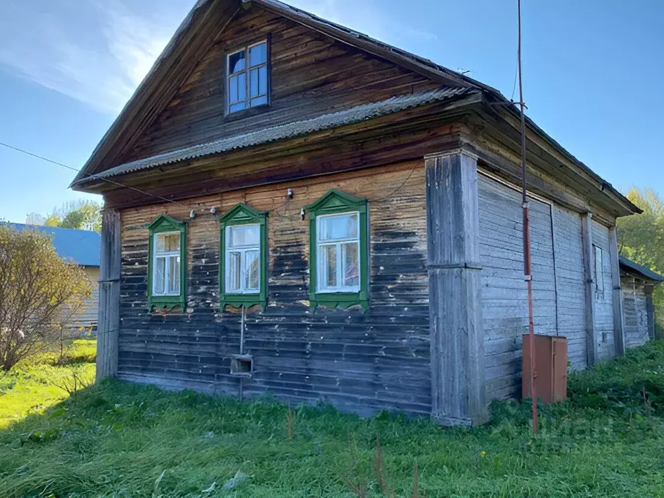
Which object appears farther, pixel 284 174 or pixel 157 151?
pixel 157 151

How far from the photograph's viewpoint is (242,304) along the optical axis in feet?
31.0

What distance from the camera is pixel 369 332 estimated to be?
793 centimetres

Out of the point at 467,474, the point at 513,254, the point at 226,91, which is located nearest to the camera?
the point at 467,474

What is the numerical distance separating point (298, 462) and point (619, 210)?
12.6 m

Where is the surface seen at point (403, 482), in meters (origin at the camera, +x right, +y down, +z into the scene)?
(0.63, 2.05, 4.89)

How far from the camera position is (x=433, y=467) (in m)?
5.41

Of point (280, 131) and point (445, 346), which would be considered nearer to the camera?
point (445, 346)

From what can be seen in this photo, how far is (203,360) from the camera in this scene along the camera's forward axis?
32.6 feet

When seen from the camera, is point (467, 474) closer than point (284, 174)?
Yes

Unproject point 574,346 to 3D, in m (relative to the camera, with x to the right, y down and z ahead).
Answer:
(4.85, 1.96, 11.19)

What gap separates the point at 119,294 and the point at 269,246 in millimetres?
4074

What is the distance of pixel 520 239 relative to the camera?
9.08 metres

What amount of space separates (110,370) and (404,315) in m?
6.79

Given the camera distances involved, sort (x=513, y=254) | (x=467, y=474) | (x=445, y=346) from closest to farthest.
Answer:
(x=467, y=474) < (x=445, y=346) < (x=513, y=254)

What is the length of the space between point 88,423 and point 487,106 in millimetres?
7041

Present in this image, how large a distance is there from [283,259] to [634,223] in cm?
3089

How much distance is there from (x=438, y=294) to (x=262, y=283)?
3.15 metres

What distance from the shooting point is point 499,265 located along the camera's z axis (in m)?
8.31

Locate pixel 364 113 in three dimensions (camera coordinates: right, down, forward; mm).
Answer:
(447, -1886, 7745)

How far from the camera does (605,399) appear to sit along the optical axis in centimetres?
804

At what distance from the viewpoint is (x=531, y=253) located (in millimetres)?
9620

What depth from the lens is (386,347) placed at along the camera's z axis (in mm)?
7754
